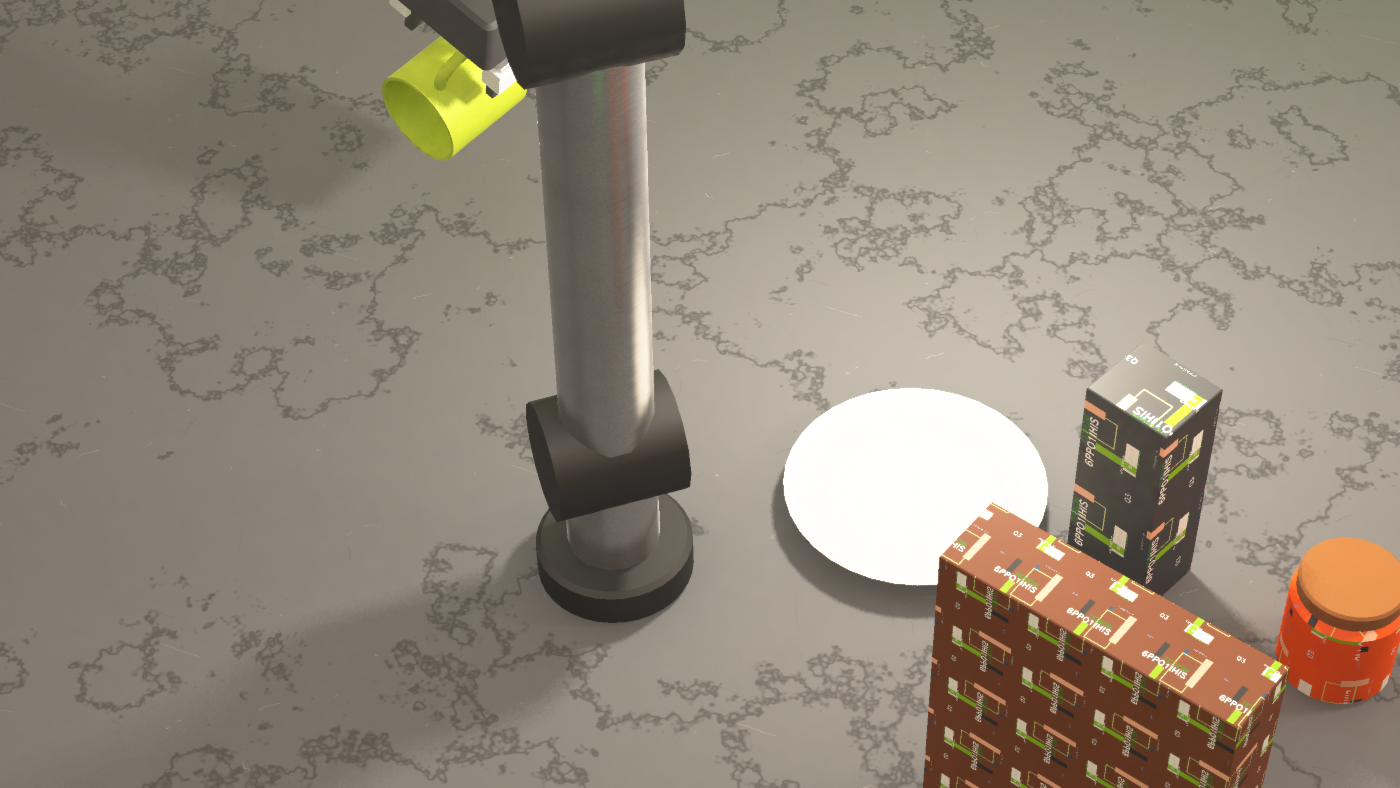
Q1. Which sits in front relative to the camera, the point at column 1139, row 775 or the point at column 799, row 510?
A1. The point at column 1139, row 775.

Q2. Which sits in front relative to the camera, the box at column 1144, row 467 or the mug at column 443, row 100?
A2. The box.

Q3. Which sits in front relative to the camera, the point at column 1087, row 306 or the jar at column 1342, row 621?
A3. The jar at column 1342, row 621.

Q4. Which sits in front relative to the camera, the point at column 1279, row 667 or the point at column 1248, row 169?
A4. The point at column 1279, row 667.

